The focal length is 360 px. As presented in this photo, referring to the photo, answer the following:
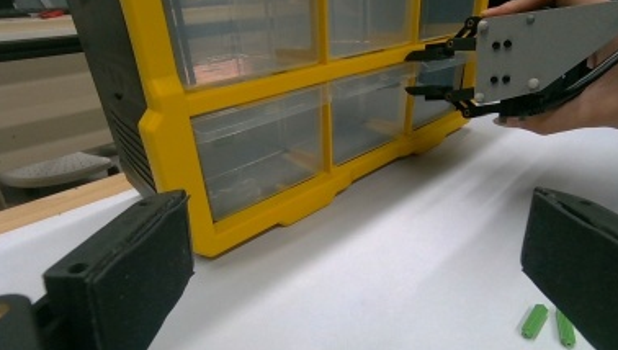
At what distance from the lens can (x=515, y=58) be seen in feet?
0.713

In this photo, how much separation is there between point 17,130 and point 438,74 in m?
1.217

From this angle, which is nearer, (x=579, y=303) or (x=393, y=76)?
(x=579, y=303)

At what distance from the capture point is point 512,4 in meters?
0.264

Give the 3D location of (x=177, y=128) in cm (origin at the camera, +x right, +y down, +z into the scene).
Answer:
(-7.6, -2.7, 20.8)

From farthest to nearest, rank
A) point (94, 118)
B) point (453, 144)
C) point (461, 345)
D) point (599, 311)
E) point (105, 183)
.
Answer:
point (94, 118) → point (453, 144) → point (105, 183) → point (461, 345) → point (599, 311)

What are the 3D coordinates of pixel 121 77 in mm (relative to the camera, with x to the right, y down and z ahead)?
(-120, -63, 232)

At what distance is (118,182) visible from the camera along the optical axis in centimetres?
38.9

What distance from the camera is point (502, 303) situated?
21.3cm

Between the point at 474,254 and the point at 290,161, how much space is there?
0.520 feet

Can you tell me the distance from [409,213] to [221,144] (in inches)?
6.56

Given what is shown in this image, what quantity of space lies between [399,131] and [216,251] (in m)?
0.234

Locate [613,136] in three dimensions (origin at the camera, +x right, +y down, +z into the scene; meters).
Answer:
(0.374, -0.047, 0.423)

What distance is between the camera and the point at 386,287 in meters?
0.231

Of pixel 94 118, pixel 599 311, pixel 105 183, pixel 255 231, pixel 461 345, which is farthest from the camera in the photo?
pixel 94 118

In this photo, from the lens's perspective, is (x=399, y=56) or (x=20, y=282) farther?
(x=399, y=56)

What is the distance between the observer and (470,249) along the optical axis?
258mm

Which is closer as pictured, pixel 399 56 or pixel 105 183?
pixel 399 56

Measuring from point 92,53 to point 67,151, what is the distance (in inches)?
43.19

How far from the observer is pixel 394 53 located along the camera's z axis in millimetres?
330

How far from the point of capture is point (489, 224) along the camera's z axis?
0.284 metres

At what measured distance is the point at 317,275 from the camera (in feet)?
0.798

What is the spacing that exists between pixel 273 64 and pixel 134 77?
0.090 meters
